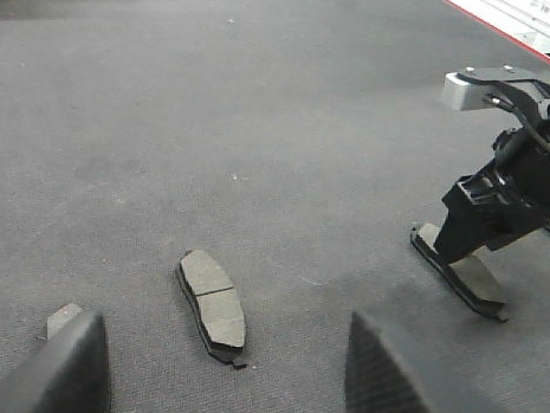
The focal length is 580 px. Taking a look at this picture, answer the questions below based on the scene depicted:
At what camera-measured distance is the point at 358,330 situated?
118 millimetres

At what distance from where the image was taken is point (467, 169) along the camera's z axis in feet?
2.209

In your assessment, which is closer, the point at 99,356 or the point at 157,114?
the point at 99,356

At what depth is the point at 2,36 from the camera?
0.763 m

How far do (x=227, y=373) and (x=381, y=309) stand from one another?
144mm

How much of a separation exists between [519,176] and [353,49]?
511mm

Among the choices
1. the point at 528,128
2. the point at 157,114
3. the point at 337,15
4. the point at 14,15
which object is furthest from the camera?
the point at 337,15

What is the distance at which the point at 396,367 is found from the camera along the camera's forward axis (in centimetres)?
10.0

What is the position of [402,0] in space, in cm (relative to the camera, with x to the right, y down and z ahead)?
(23.7, -38.5, 112.0)

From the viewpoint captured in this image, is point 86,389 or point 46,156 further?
point 46,156

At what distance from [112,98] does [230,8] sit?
37.2 cm

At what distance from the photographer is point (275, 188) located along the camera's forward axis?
58.7 centimetres

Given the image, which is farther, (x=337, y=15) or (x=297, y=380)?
(x=337, y=15)

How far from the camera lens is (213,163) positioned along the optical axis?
0.604 metres

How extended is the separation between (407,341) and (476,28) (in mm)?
1052

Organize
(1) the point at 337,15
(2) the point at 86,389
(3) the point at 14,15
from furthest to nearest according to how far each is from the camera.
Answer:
(1) the point at 337,15 > (3) the point at 14,15 > (2) the point at 86,389

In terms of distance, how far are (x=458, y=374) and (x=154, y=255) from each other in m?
0.253

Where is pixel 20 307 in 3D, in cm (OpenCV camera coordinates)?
(-18.8, 7.4, 42.0)

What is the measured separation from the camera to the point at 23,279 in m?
0.441

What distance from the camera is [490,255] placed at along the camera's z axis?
0.561 meters

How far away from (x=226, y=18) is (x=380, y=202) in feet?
1.584

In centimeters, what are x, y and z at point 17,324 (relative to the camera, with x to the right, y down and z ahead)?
(-18.5, 8.5, 40.8)

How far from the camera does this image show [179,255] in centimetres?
49.0
